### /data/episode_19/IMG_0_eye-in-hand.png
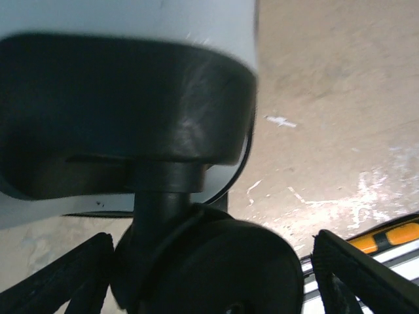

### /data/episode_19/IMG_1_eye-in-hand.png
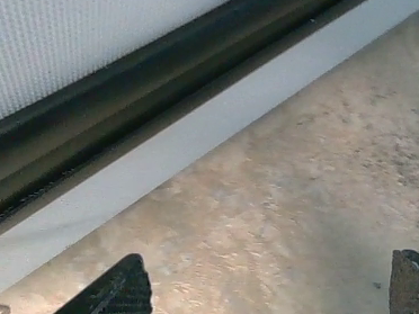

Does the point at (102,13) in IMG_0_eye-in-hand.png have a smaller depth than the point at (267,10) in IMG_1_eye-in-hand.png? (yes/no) yes
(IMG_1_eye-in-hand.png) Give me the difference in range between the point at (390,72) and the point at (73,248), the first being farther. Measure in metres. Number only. 0.034
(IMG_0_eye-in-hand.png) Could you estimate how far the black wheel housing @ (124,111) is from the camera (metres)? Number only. 0.061
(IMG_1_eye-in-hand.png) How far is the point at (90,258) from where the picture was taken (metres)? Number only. 0.201
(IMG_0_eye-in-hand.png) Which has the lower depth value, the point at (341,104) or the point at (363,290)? point at (363,290)
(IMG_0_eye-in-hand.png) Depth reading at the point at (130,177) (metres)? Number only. 0.076
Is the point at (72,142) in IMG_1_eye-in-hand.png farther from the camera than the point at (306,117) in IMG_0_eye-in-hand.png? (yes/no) no
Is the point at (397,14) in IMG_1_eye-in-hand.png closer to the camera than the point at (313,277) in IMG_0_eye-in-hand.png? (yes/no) yes
